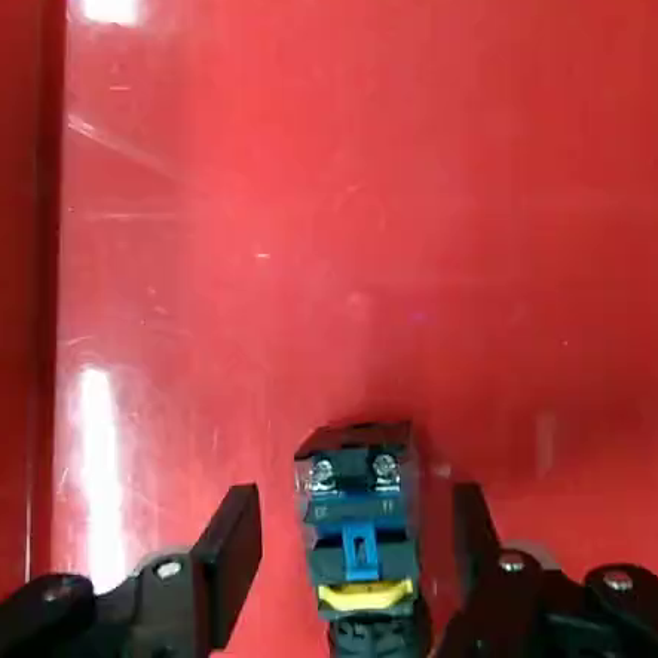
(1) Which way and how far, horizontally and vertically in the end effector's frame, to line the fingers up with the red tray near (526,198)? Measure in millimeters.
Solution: 49mm right; 84mm up.
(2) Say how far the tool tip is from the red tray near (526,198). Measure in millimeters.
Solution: Approximately 101mm.
